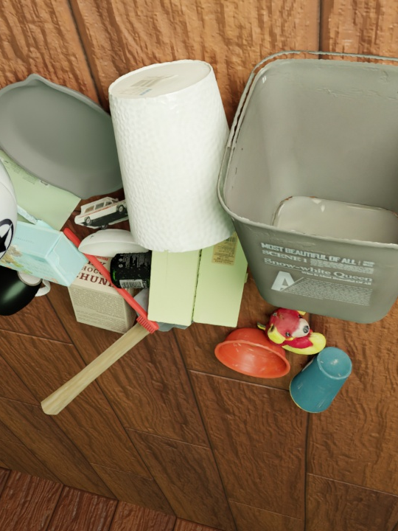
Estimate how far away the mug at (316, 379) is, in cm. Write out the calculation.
Edges: (347, 354), (297, 405)
Actual size ≈ 12.1 cm
Size in the image = sqrt((347 - 297)^2 + (405 - 354)^2) = 71 px
Focal length ≈ 680 px
Distance = focal length * actual size / size in the image = 680 * 12.1 / 71 = 115.9 cm
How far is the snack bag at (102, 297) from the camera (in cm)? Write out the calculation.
Edges: (74, 278), (126, 331)
Actual size ≈ 12.5 cm
Size in the image = sqrt((126 - 74)^2 + (331 - 278)^2) = 74 px
Distance = focal length * actual size / size in the image = 680 * 12.5 / 74 = 114.9 cm
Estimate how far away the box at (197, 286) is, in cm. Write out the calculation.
Edges: (150, 280), (246, 280)
Actual size ≈ 13.3 cm
Size in the image = 246 - 150 = 96 px
Distance = focal length * actual size / size in the image = 680 * 13.3 / 96 = 94.2 cm
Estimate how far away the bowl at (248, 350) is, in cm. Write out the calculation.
Edges: (214, 352), (285, 352)
Actual size ≈ 12.2 cm
Size in the image = 285 - 214 = 71 px
Distance = focal length * actual size / size in the image = 680 * 12.2 / 71 = 116.8 cm
